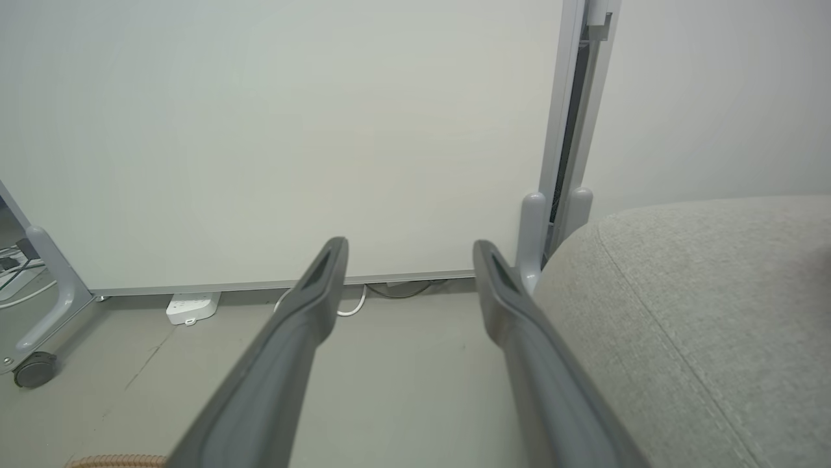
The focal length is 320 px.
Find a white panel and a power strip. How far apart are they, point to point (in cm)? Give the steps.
White panel: pixel (260, 130), depth ≈ 49.0 cm
Power strip: pixel (192, 307), depth ≈ 67.2 cm
Gap across the image ≈ 39.7 cm
Depth gap = 67.2 - 49.0 = 18.2 cm
Straight-line distance = √(gap across the image² + depth gap²) = √(39.7² + 18.2²) = 43.7 cm
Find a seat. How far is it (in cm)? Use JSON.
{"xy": [715, 312], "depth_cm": 17.7}
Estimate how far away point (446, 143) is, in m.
0.503
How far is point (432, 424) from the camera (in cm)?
47.0
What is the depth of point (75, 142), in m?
0.494
